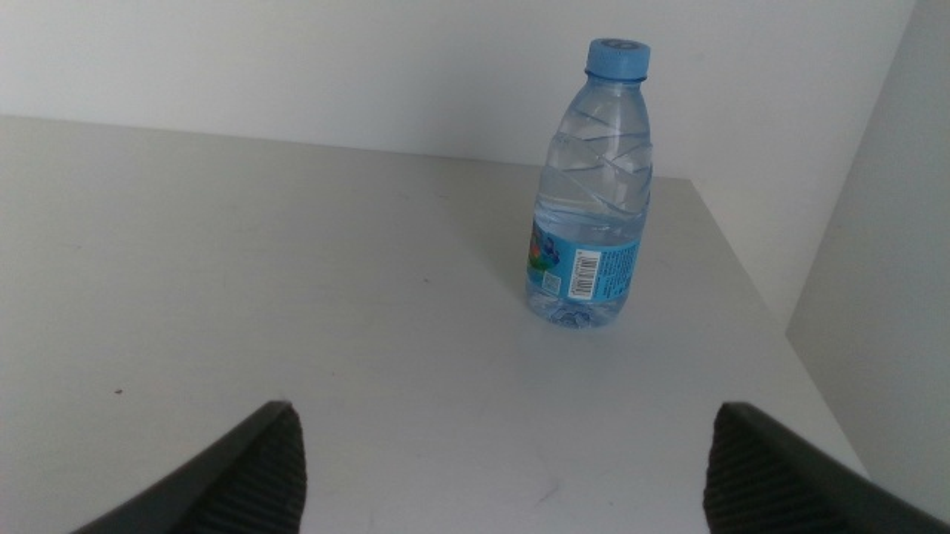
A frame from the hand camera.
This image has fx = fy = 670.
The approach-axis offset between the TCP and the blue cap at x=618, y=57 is 10.2 in.
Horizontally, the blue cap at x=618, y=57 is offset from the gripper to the right.
